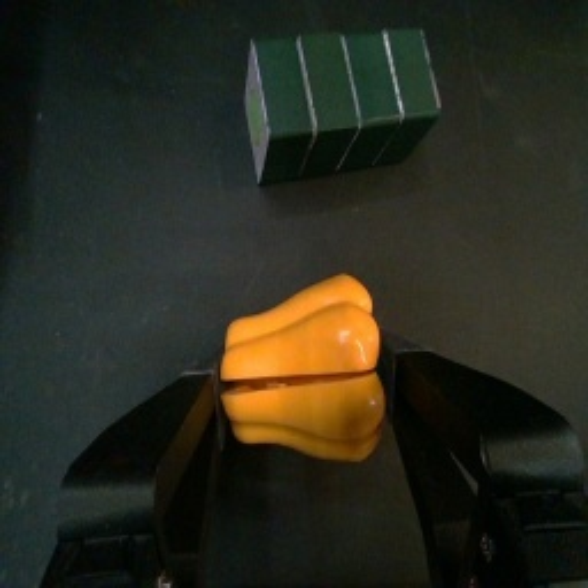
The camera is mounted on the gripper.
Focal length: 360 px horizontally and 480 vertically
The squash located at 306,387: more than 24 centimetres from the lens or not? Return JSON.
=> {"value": false}
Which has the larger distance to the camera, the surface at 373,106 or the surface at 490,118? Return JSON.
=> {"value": "surface at 490,118"}
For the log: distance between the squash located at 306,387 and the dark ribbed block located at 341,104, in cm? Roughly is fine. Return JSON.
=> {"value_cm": 10}
